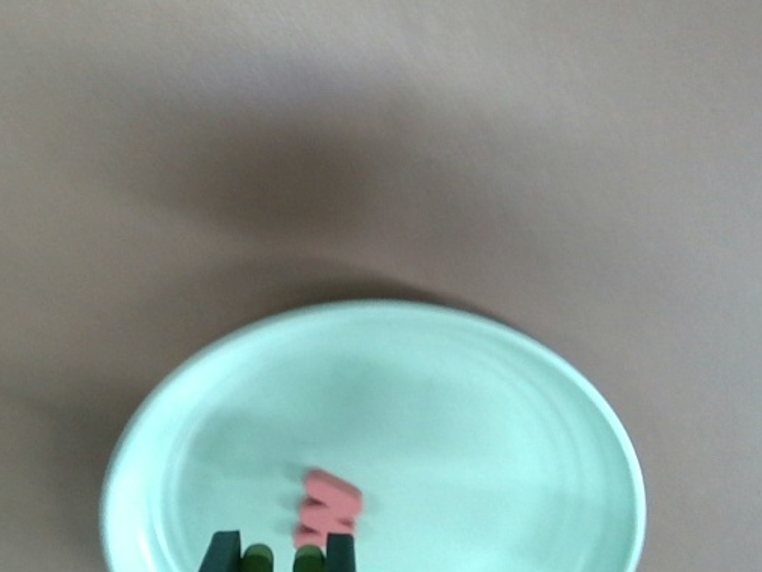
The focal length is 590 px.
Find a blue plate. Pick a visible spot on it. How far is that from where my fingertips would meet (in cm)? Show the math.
Where the fingertips would meet: pixel (285, 568), depth ≈ 16.4 cm
Blue plate: pixel (493, 465), depth ≈ 22.6 cm
Ahead = object depth − fingertip depth = 22.6 − 16.4 = 6.2 cm
Right of the fingertips ≈ 7.6 cm
Down from the fingertips ≈ -1.7 cm
Distance = √(ahead² + right² + down²) = √(6.2² + 7.6² + (-1.7)²) = 10.0 cm
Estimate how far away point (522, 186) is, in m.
0.188
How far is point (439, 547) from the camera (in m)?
0.243
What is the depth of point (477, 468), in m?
0.227
